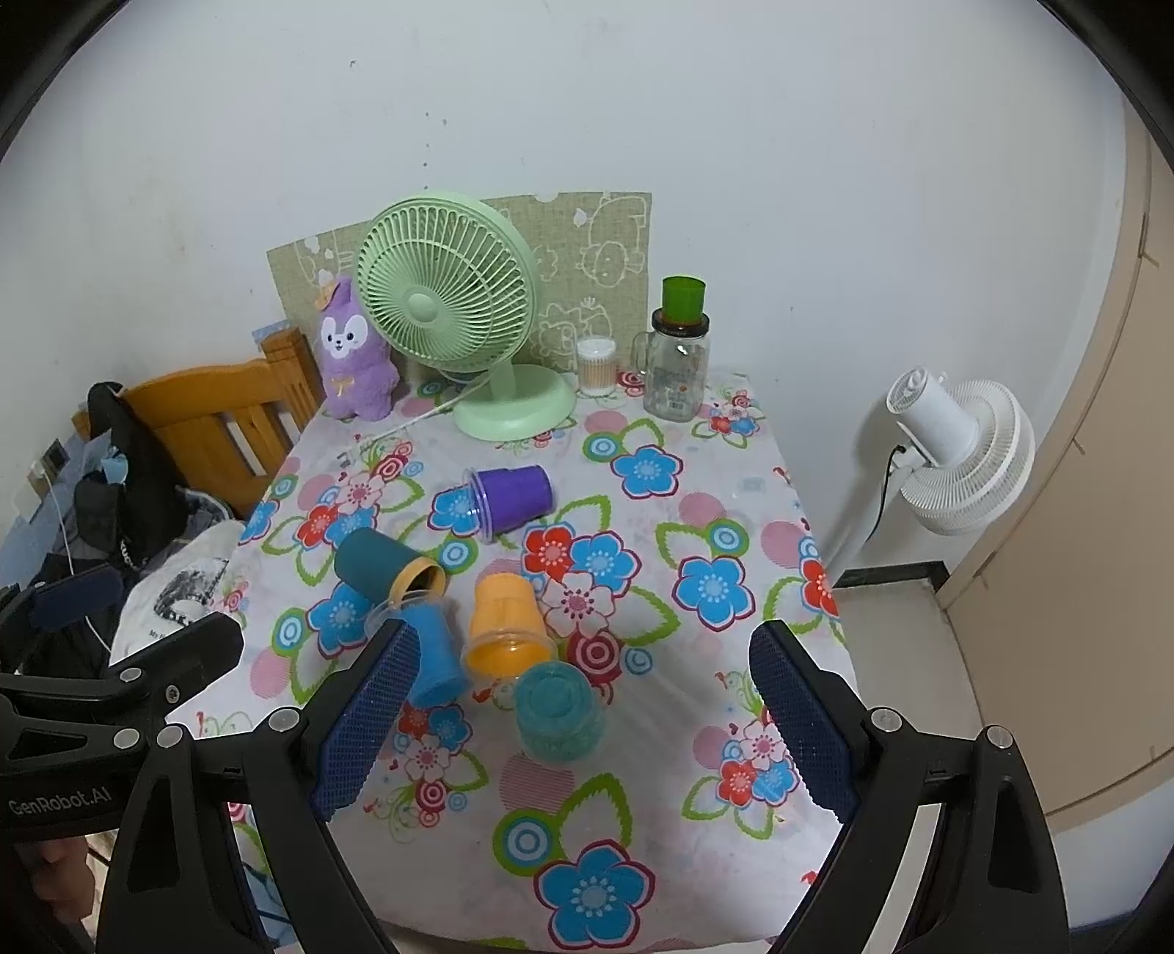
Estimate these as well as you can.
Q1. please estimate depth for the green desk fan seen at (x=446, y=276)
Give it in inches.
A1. 14.7 in.

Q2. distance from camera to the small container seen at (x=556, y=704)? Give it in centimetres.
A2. 27.3 cm.

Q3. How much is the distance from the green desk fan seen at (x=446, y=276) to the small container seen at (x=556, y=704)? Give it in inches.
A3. 14.7 in.

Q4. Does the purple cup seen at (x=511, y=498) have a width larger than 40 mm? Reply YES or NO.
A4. YES.

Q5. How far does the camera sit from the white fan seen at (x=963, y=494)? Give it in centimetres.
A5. 50.8 cm.

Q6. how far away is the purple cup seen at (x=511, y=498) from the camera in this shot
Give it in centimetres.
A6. 43.8 cm.

